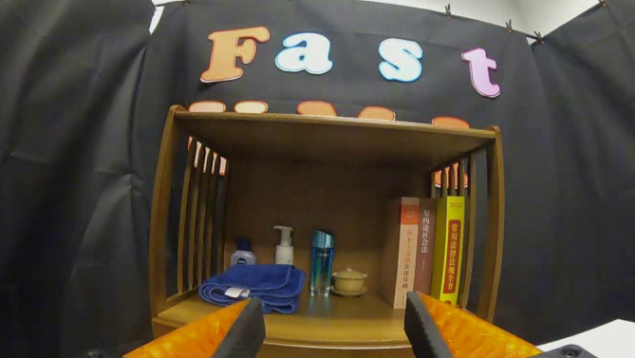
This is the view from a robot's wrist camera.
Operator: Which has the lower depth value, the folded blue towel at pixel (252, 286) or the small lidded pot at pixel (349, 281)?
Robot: the folded blue towel
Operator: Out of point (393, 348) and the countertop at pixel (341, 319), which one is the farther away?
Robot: the countertop at pixel (341, 319)
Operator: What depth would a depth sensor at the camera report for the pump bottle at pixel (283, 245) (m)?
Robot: 0.788 m
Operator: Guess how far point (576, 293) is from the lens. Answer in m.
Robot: 1.025 m
